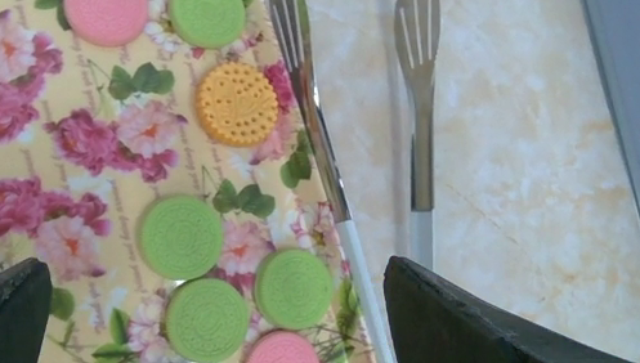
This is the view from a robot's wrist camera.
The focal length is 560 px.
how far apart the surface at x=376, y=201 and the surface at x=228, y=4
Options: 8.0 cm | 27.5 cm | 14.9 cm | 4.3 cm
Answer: 14.9 cm
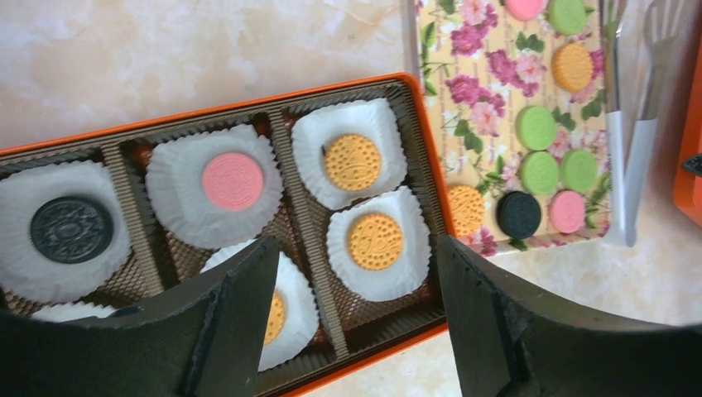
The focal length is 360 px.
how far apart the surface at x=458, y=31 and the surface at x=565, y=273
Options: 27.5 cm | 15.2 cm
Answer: 27.5 cm
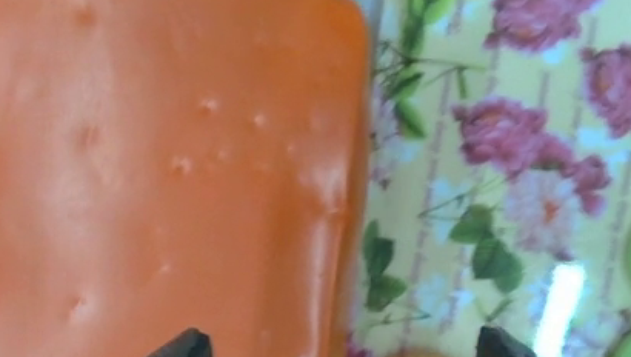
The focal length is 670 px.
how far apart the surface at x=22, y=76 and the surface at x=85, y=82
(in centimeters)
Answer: 1.9 cm
